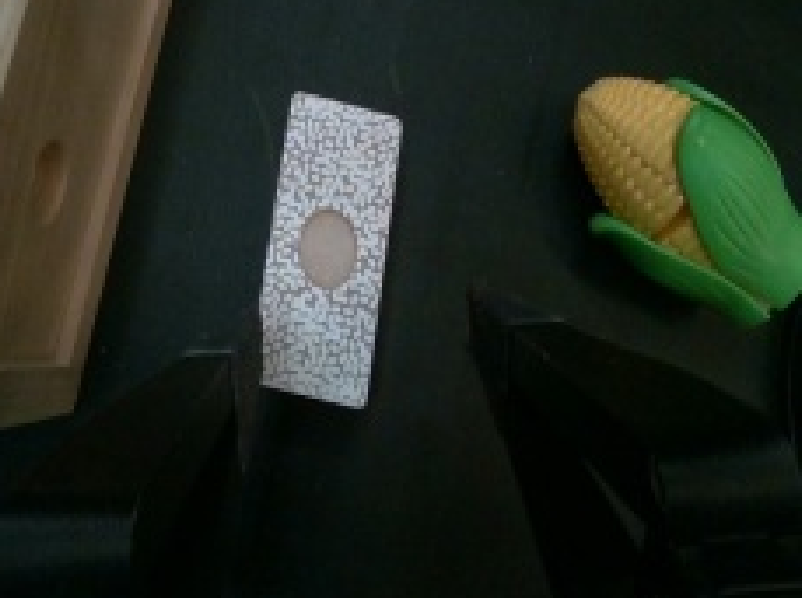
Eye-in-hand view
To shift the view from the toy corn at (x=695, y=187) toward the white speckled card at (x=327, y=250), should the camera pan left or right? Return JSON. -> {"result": "left"}
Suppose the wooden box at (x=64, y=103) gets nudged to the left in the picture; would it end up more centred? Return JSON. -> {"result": "no"}
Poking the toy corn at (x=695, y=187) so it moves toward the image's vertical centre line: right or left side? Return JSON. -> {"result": "right"}
